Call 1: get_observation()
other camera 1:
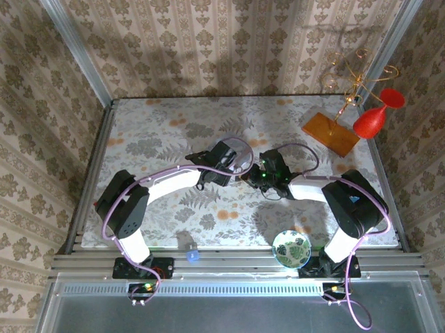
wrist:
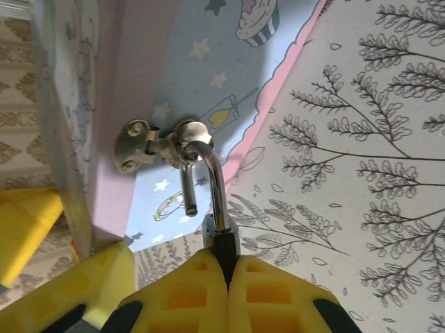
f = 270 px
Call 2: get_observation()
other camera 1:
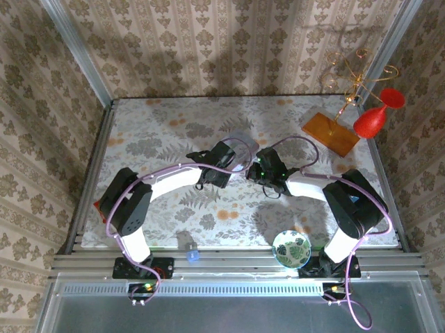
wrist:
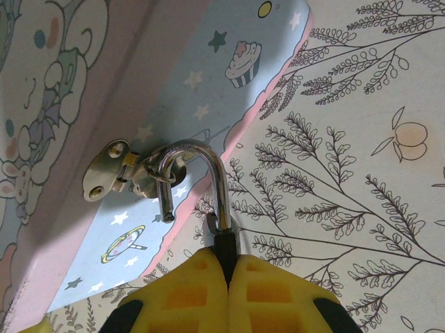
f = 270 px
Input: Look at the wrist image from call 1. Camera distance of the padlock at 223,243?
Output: About 8.7 centimetres from the camera.
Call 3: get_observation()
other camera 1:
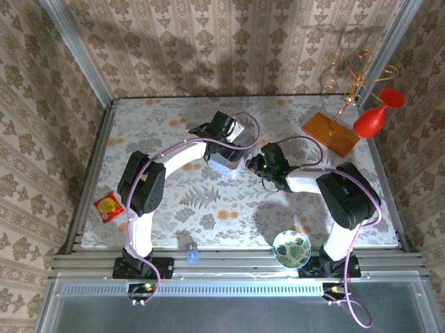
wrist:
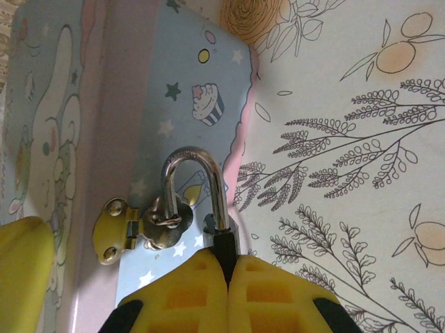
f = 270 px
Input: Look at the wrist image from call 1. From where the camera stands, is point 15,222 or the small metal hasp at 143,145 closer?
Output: That would be the small metal hasp at 143,145.
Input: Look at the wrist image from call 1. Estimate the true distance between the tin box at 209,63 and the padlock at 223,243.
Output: I get 5.8 centimetres.
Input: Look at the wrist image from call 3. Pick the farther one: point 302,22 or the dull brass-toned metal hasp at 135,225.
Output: Point 302,22 is further.
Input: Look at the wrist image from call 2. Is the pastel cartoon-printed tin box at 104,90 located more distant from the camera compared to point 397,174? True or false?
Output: False
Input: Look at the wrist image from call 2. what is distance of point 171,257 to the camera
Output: Its depth is about 15.2 centimetres.
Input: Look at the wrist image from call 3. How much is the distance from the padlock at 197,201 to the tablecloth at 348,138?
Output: About 6.6 centimetres apart.
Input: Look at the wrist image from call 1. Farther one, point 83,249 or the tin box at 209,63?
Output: Point 83,249.
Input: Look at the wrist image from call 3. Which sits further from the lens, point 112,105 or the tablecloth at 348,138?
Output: The tablecloth at 348,138 is more distant.
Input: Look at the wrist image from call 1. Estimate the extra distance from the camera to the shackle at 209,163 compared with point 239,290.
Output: That's about 2.1 centimetres.
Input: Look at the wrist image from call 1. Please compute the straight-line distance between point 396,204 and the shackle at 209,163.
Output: ~6.4 centimetres
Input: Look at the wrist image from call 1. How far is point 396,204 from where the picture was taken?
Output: Point 396,204 sits about 9.1 centimetres away.
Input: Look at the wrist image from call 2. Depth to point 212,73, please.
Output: Roughly 9.3 centimetres from the viewpoint.
